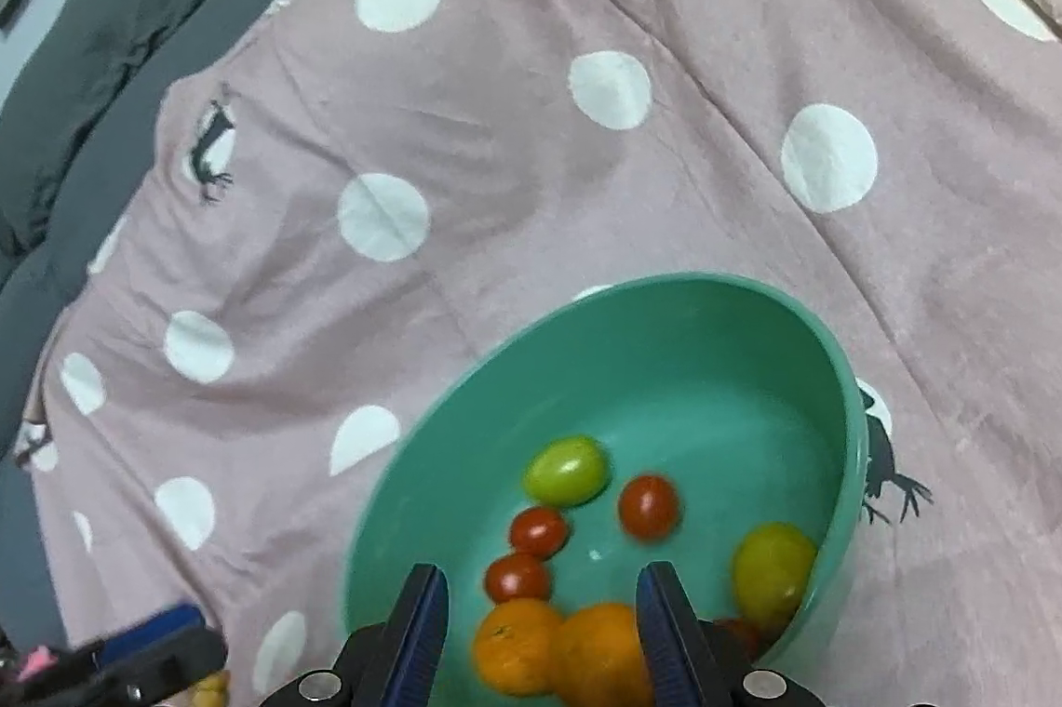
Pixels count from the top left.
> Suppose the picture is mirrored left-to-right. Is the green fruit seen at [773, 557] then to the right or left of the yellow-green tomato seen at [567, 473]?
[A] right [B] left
B
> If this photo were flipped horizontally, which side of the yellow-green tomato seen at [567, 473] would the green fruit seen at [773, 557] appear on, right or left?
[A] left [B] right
A
